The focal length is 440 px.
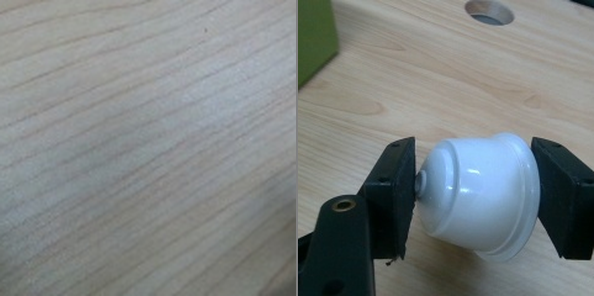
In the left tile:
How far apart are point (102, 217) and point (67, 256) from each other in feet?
0.042

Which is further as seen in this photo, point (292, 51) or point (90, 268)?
point (292, 51)

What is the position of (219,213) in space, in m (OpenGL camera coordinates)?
(0.018, -0.017, -0.115)

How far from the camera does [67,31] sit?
132 millimetres

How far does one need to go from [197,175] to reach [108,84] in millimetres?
36

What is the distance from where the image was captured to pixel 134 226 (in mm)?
111

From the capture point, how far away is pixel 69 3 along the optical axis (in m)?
0.137

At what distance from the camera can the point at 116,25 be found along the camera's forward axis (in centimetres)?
13.6

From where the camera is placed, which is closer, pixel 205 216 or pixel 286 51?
pixel 205 216

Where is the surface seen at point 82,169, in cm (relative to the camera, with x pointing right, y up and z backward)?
(-1.8, -0.6, -11.5)

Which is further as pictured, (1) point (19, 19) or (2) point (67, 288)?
(1) point (19, 19)

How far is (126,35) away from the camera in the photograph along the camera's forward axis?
134 mm

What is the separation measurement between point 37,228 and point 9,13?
0.068 m

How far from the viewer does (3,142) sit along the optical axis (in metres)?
0.115

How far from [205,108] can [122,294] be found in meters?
0.056

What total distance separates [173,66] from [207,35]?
0.016m

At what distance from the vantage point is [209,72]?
0.132 metres

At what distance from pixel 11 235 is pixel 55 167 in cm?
2.1

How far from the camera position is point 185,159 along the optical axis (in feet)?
0.393

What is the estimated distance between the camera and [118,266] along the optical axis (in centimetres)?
10.6

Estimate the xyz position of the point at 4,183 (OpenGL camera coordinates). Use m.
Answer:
(-0.037, -0.009, -0.111)
